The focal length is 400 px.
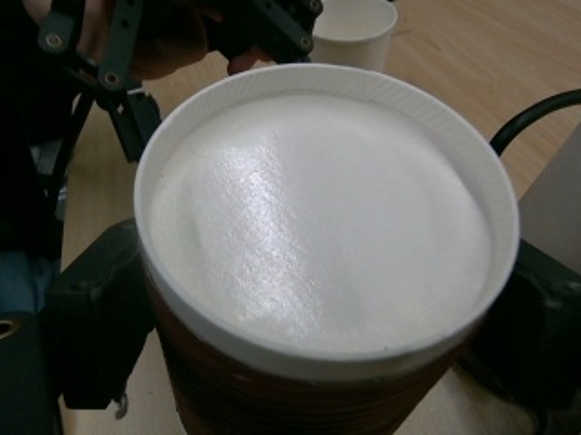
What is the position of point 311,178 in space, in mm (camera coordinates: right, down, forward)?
(4, -8, 83)

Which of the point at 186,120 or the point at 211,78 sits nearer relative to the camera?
the point at 186,120

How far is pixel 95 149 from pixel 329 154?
0.365m

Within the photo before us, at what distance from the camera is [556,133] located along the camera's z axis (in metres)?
0.334

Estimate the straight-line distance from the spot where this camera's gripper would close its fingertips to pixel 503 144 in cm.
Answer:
10.9

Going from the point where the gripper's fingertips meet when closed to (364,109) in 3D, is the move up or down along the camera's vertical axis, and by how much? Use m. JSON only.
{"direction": "up", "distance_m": 0.034}

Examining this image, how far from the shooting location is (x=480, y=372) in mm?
218

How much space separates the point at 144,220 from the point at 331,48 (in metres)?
0.272

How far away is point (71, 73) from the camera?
0.156m

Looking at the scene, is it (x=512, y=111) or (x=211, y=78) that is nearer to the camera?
(x=512, y=111)

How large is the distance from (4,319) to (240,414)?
44 millimetres

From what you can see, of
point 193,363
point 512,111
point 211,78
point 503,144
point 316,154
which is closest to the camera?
point 193,363

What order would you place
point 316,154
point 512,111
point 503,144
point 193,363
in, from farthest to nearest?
point 512,111 > point 503,144 > point 316,154 > point 193,363

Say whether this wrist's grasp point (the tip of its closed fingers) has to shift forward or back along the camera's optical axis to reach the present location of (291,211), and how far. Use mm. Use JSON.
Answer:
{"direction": "back", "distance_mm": 34}

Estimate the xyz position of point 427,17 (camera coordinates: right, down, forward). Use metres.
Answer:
(0.159, -0.234, 0.468)

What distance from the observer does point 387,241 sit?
0.249 feet

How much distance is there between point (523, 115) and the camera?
0.166 metres

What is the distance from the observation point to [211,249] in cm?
7.2

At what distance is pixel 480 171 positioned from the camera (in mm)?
83

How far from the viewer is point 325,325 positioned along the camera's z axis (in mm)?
65

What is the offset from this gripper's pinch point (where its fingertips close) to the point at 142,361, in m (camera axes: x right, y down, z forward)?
(-0.097, 0.084, 0.134)

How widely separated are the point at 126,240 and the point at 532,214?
16.7 cm

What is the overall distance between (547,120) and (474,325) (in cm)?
35.1

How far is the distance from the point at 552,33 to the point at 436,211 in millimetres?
461

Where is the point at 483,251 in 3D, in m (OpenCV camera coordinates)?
(0.036, 0.006, 0.076)

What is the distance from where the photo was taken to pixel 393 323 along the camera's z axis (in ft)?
0.218

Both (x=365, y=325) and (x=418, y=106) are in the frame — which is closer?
(x=365, y=325)
